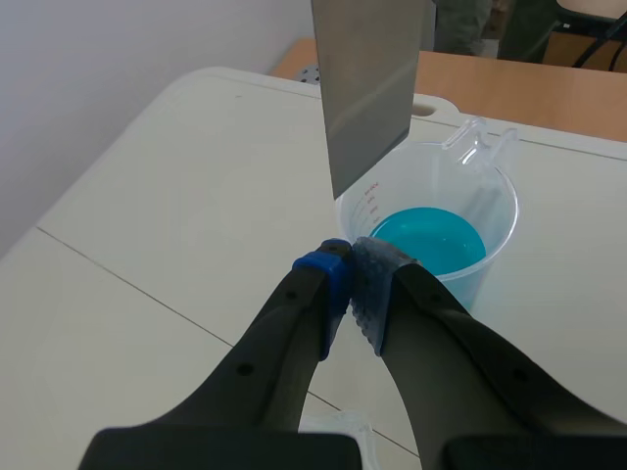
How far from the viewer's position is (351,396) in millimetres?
245

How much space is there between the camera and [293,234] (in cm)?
32.3

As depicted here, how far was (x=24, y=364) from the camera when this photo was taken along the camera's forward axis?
31.7 cm

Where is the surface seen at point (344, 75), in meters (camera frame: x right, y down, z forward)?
(0.009, -0.052, 0.120)

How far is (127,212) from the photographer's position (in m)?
0.383

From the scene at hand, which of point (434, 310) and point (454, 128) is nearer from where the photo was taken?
point (434, 310)

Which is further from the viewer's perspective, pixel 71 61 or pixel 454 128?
pixel 71 61

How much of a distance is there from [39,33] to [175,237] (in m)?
0.342

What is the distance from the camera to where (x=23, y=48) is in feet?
1.491

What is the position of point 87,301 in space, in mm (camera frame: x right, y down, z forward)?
(-202, 52, 337)

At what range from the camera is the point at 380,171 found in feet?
0.796

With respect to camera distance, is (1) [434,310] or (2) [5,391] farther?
(2) [5,391]

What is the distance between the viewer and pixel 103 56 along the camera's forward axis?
528mm

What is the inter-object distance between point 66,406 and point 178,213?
0.592ft

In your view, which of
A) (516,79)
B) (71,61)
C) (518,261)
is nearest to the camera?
(518,261)

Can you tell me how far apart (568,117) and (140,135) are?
0.618 m

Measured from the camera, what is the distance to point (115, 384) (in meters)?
0.289

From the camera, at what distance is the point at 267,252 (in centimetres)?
31.9

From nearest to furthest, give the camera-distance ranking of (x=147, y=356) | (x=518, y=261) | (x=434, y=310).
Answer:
(x=434, y=310)
(x=518, y=261)
(x=147, y=356)

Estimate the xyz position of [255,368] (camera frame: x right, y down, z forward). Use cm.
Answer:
(-1.0, 2.0, 6.2)

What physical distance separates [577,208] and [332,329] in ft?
0.838

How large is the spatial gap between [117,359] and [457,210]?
27.9 centimetres

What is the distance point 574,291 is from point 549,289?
1.5 cm
